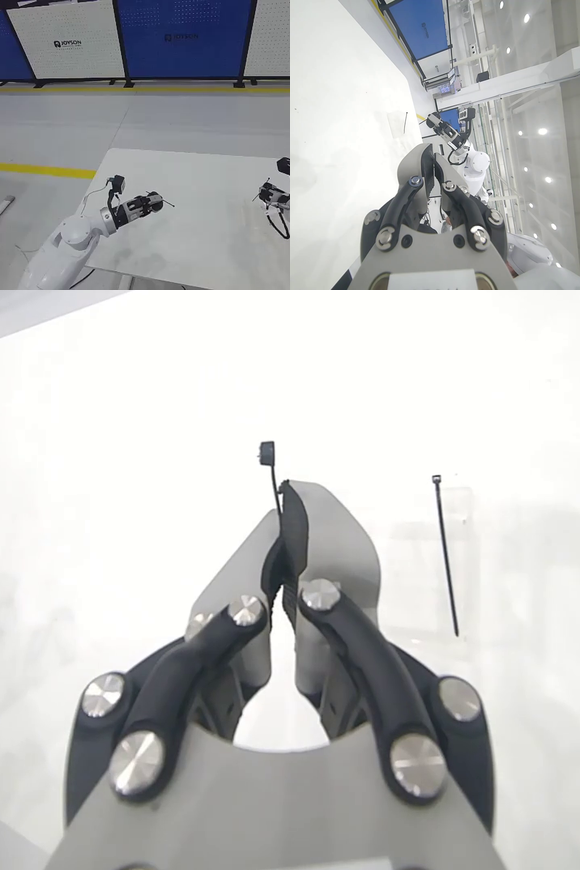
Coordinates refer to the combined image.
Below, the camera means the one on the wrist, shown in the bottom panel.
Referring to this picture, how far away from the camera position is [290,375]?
0.940 ft

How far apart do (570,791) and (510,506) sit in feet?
0.501

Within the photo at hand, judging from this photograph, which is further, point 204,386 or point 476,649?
point 204,386

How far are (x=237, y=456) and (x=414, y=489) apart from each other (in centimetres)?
15.2

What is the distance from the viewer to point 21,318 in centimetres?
164.1

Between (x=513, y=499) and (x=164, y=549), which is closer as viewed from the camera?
(x=513, y=499)

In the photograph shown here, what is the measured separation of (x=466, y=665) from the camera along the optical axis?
0.230 m

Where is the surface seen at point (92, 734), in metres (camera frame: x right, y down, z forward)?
(-0.034, 0.025, 0.068)

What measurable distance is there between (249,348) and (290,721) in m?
0.316

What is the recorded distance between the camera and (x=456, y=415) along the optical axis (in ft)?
0.761

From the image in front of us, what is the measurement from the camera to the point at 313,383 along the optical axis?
0.909 feet

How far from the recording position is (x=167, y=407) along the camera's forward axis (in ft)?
1.134

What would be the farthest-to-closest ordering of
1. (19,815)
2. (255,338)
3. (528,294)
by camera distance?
(19,815)
(255,338)
(528,294)

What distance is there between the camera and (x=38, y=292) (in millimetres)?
1584

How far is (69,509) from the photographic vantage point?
0.399m

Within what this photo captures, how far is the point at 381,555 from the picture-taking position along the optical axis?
0.829ft

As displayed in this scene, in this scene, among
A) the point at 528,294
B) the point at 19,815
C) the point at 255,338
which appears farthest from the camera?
the point at 19,815

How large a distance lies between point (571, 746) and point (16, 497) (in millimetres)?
579

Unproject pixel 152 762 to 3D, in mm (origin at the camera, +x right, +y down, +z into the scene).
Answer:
(-21, 27, 61)

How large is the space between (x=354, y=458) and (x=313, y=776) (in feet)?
0.784

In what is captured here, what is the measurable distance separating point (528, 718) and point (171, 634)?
0.259 metres

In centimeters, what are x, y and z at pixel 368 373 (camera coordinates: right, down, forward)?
(6.3, -16.1, 25.8)

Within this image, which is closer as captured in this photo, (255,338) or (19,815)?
(255,338)
